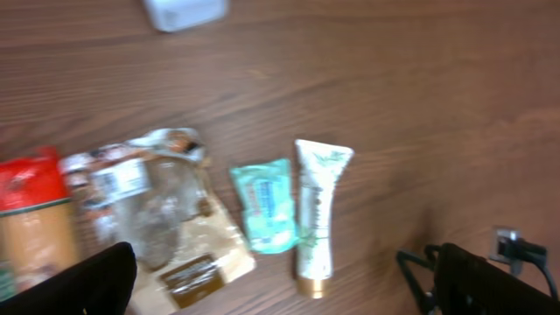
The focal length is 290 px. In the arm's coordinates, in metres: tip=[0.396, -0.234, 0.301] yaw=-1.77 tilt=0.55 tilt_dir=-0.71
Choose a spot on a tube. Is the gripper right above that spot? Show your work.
Tube: pixel (324, 157)
Where the gripper would land: (215, 186)
Error right in the image: about 0.144 m
Error up in the image: about 0.041 m
Image right, in the arm's axes = (cos(yaw), sin(yaw)) = (cos(-1.77), sin(-1.77)) = (-0.198, -0.980)
Image up, in the arm's axes = (-sin(yaw), cos(yaw)) = (0.980, -0.198)
Move = error right * image right + error up * image up = 0.144 * (-0.198, -0.980) + 0.041 * (0.980, -0.198) = (0.012, -0.149) m
Goal = tip + move = (0.396, -0.234) + (0.012, -0.149) = (0.408, -0.383) m
Distance to move = sqrt(0.012^2 + (-0.149)^2) = 0.149 m
Lined up (within 0.02 m)? 0.149 >= 0.02, so no
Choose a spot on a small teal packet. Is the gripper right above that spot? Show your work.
Small teal packet: pixel (261, 179)
Where the gripper would land: (215, 186)
Error right in the image: about 0.058 m
Error up in the image: about 0.011 m
Image right, in the arm's axes = (cos(yaw), sin(yaw)) = (cos(-1.77), sin(-1.77)) = (-0.198, -0.980)
Image up, in the arm's axes = (-sin(yaw), cos(yaw)) = (0.980, -0.198)
Move = error right * image right + error up * image up = 0.058 * (-0.198, -0.980) + 0.011 * (0.980, -0.198) = (-0.001, -0.059) m
Goal = tip + move = (0.396, -0.234) + (-0.001, -0.059) = (0.395, -0.293) m
Distance to move = sqrt((-0.001)^2 + (-0.059)^2) = 0.059 m
Lined up (within 0.02 m)? 0.059 >= 0.02, so no
